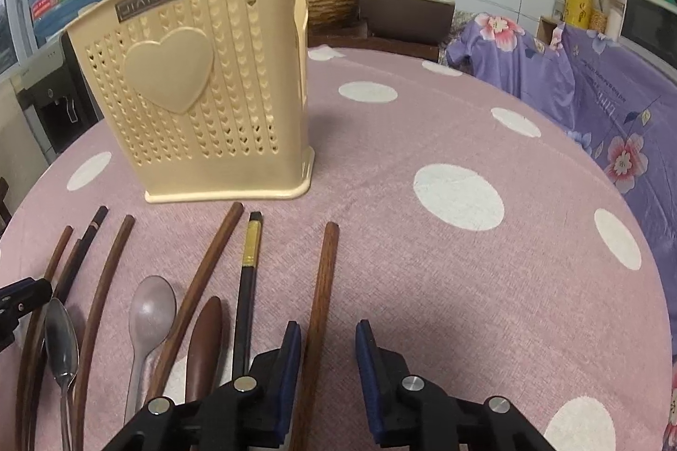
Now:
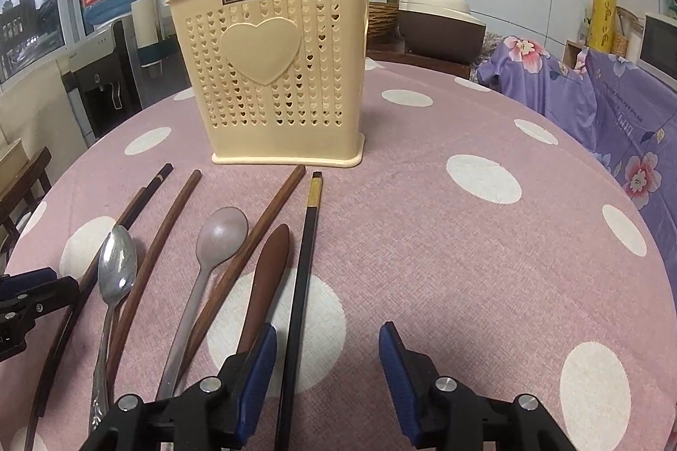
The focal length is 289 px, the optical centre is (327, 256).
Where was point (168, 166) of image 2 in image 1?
[103, 209]
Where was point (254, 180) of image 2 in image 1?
[187, 225]
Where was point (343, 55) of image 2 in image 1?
[269, 65]
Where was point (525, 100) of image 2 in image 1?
[499, 82]
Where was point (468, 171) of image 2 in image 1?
[439, 189]
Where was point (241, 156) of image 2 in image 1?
[174, 193]
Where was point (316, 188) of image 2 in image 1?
[253, 237]
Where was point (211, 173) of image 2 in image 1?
[144, 216]
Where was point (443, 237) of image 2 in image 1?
[407, 292]
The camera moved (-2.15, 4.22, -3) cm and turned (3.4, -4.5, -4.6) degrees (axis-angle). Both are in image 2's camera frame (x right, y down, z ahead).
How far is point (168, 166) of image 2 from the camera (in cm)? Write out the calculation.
Match in image 1: (103, 209)
Lens distortion: too large to triangulate
Estimated depth: about 23.4 cm
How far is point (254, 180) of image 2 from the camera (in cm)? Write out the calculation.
Match in image 1: (187, 225)
Lens distortion: too large to triangulate
Estimated depth: about 21.4 cm
